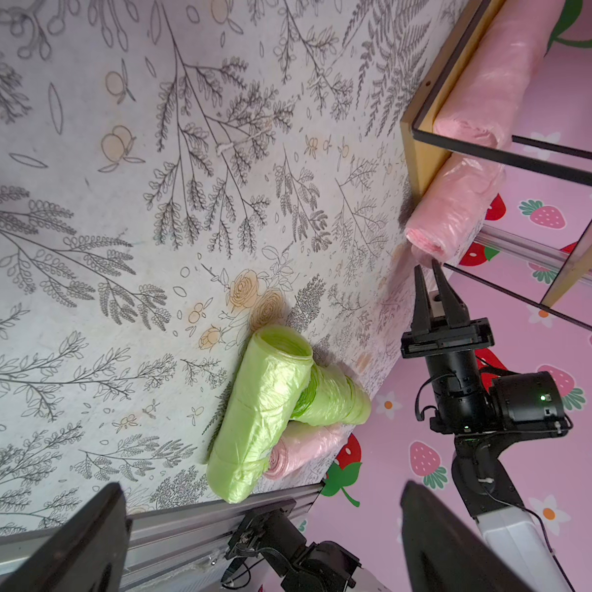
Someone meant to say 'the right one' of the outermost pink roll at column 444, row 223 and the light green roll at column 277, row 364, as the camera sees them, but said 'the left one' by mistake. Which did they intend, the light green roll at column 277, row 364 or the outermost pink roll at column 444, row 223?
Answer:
the outermost pink roll
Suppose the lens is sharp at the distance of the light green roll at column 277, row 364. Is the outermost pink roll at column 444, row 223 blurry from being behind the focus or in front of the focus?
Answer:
behind the focus
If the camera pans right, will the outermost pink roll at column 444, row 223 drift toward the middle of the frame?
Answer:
yes
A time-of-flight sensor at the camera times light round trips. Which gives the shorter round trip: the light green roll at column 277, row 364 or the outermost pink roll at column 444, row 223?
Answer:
the light green roll
